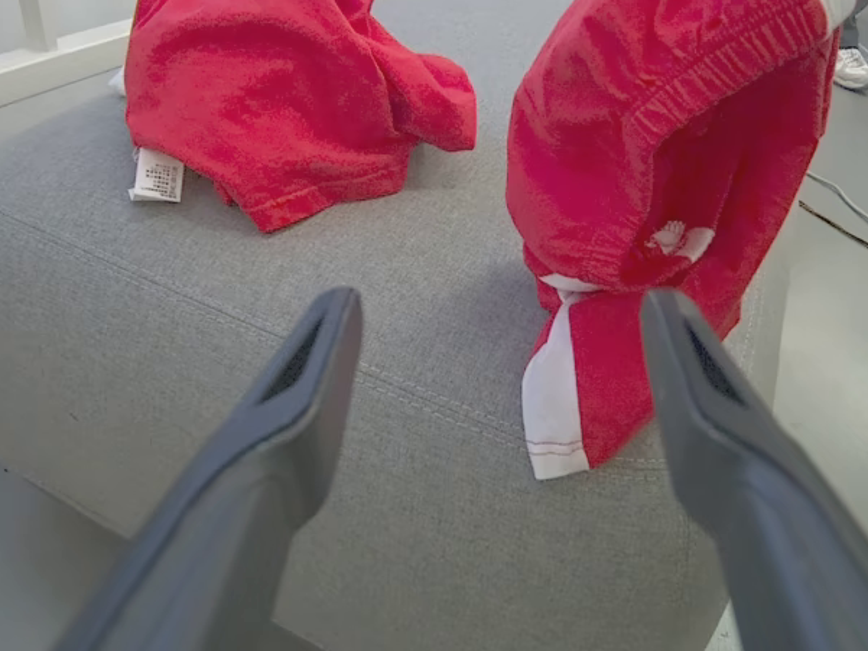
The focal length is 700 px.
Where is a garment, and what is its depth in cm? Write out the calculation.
Pixel: (286, 98)
Edge pixels: (127, 109), (464, 73)
Size in pixels = sqrt((464 - 127)^2 + (109 - 73)^2) = 339 px
Real size ≈ 19.9 cm
Distance from the camera = focal length * real size / size in pixels = 700 * 19.9 / 339 = 41.1 cm
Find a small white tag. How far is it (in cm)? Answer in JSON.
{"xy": [159, 168], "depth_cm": 40.5}
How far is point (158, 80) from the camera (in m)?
0.404
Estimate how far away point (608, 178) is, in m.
0.264
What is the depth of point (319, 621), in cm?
42.0
